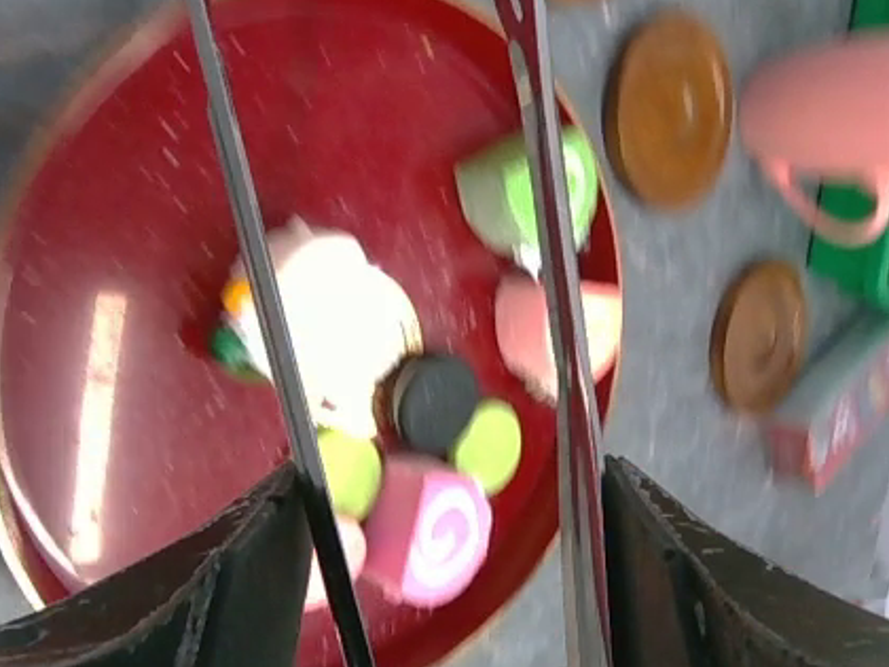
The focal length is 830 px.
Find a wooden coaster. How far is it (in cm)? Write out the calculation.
Location: (672, 102)
Edges: (661, 206), (677, 10)
Span in pixels = √((677 - 661)² + (206 - 10)²) = 197 px
Real span ≈ 10.5 cm
Distance from the camera = focal length · real span / span in pixels = 830 · 10.5 / 197 = 44.2 cm
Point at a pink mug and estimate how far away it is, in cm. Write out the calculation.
Location: (856, 109)
Edges: (832, 43), (888, 218)
Span in pixels = √((888 - 832)² + (218 - 43)²) = 184 px
Real span ≈ 10.9 cm
Distance from the camera = focal length · real span / span in pixels = 830 · 10.9 / 184 = 49.2 cm
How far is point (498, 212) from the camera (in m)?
0.361
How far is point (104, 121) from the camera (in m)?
0.270
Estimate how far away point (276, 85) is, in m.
0.309
